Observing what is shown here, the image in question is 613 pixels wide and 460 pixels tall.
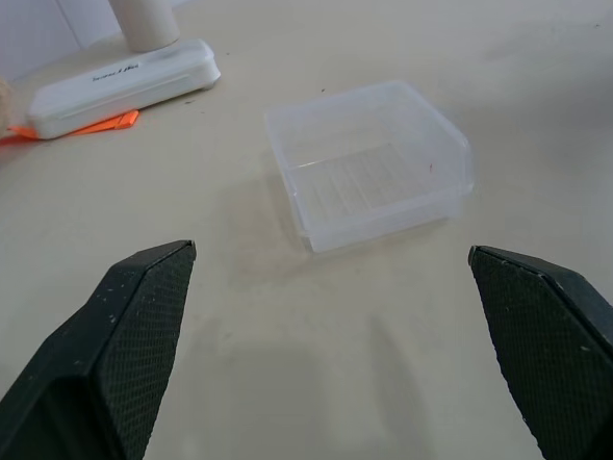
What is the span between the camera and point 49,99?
397 millimetres

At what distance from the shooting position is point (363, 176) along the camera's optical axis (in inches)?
10.94

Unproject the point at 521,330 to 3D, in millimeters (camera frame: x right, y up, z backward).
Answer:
(42, -20, -80)

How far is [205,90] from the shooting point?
1.444 feet

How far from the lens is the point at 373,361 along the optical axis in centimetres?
17.9

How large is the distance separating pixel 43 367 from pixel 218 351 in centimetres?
14.4

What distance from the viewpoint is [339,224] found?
0.747 feet

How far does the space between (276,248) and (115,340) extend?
0.183 meters

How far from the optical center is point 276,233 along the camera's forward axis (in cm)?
25.4

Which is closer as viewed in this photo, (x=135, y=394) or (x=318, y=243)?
(x=135, y=394)

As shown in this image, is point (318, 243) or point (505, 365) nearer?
point (505, 365)

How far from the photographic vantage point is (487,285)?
3.75 inches

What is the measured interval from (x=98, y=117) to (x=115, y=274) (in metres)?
0.386

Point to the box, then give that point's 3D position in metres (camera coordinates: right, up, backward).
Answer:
[368,161], at (0.044, 0.048, -0.289)

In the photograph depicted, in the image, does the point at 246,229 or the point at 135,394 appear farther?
the point at 246,229

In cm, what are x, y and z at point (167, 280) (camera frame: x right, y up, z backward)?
(-2.8, -1.0, -8.3)

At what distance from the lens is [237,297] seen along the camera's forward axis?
0.221 m

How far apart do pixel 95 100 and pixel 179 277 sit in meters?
0.372
